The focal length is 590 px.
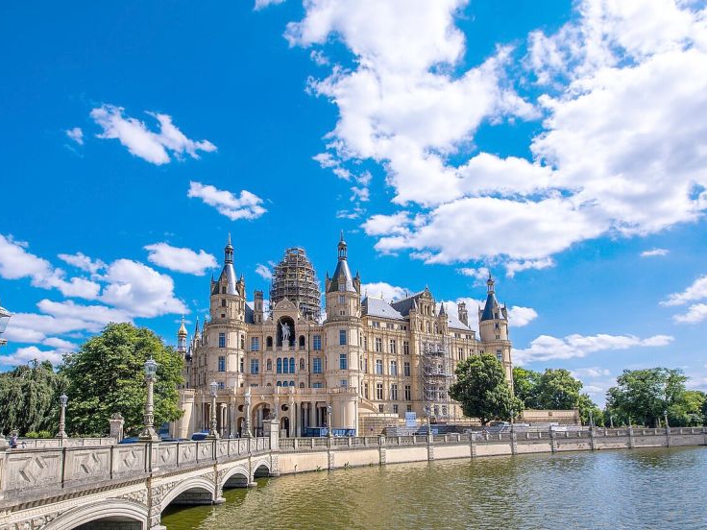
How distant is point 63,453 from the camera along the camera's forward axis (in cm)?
1320

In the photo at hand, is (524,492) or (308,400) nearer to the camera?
(524,492)

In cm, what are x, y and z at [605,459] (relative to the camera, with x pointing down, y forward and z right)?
(1842, 5664, 2373)

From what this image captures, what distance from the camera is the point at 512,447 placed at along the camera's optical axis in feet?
208

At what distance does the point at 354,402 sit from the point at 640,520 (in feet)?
160

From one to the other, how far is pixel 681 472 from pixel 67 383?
4947 centimetres

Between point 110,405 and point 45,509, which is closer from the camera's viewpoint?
point 45,509

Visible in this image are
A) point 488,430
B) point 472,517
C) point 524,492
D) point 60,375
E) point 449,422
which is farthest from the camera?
point 449,422

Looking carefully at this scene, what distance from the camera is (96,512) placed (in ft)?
47.6

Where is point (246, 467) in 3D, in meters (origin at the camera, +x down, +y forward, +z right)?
(11.92, 34.34, -6.32)

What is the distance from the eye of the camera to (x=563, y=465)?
5104 centimetres

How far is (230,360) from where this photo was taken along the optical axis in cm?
7436

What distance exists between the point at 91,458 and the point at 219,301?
2469 inches

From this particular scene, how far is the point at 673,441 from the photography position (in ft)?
245

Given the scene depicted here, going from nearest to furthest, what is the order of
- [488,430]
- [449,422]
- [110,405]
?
[110,405]
[488,430]
[449,422]

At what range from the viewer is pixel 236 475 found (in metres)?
34.7

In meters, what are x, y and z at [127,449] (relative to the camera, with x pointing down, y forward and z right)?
(5.45, 17.01, -6.66)

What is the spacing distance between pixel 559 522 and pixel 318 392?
49606 millimetres

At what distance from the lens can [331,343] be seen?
3073 inches

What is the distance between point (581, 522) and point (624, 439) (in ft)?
169

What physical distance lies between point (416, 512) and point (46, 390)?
35.2 meters

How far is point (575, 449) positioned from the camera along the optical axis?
67520 millimetres

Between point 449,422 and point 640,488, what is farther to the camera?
point 449,422
